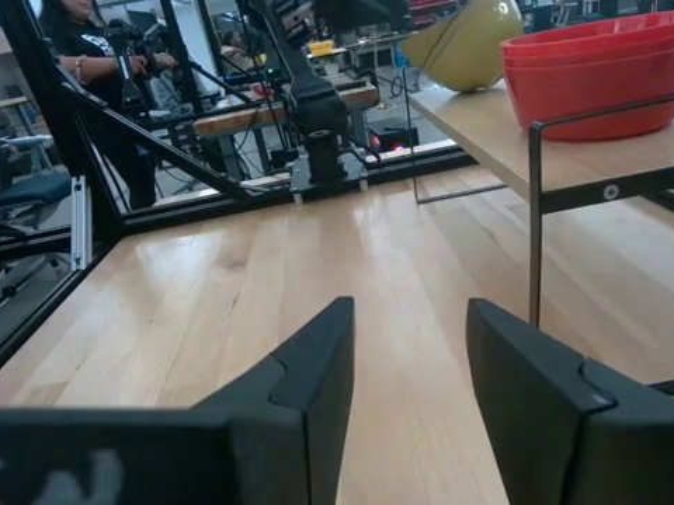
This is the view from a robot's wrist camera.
<question>What's the left-right separation from the fingertips to the bowl at (553, 91)? I need it in inches. No need to be exact. Say it as you would aloud.</question>
<answer>four inches right</answer>
<question>Would a 10 inches advance of the TCP along its approach vector fall short of the bowl at (553, 91)?</question>
<answer>no</answer>
<question>From the hand camera, give the bowl at (553, 91)'s vertical offset from the gripper centerline. I need it in inches. No need to be exact. Say it as you would aloud.</question>
<answer>two inches up</answer>
